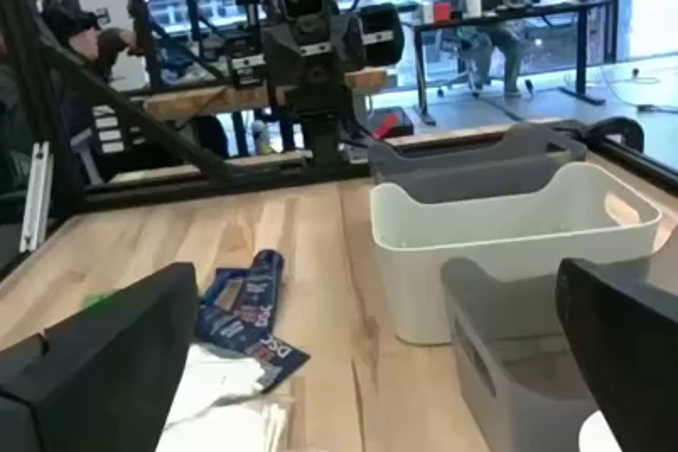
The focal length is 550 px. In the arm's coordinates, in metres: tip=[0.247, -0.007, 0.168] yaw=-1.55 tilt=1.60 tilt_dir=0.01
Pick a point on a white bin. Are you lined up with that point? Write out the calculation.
White bin: at (560, 211)
Going straight down, the gripper lands: below the image
Gap right in the image ≈ 0.169 m
Gap up in the image ≈ 0.361 m
Image right, in the arm's axes = (cos(yaw), sin(yaw)) = (cos(-1.55), sin(-1.55)) = (0.021, -1.000)
Image up, in the arm's axes = (-sin(yaw), cos(yaw)) = (1.000, 0.021)
Move = gap right × image right + gap up × image up = 0.169 × (0.021, -1.000) + 0.361 × (1.000, 0.021) = (0.365, -0.161) m
Goal = tip + move = (0.247, -0.007) + (0.365, -0.161) = (0.612, -0.168) m
Distance to move = √(0.365² + (-0.161)²) = 0.399 m
Lined up (within 0.02 m)? 0.399 ≥ 0.02, so no
